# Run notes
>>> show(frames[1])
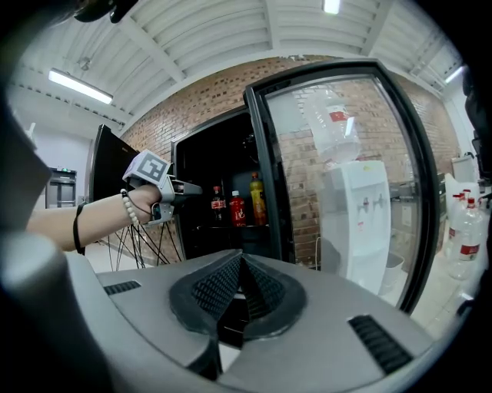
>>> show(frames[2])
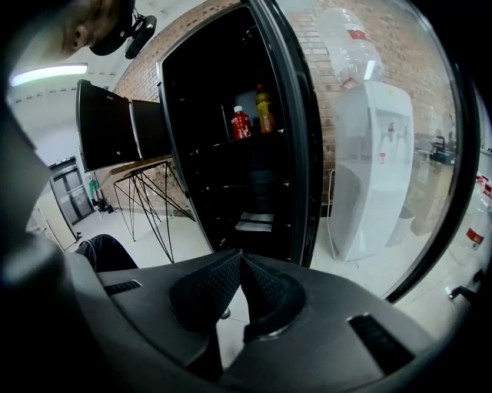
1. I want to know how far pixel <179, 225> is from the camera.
124.8 cm
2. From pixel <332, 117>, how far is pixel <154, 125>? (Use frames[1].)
205.8 cm
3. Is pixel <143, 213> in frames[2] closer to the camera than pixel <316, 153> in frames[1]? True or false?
False
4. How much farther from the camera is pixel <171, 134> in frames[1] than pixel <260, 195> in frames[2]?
57.3 cm
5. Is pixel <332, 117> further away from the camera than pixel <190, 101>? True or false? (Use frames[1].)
False
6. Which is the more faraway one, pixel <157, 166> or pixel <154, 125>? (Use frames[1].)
Pixel <154, 125>
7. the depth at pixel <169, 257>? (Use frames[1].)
114.6 cm
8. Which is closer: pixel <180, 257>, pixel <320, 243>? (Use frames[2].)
Pixel <320, 243>
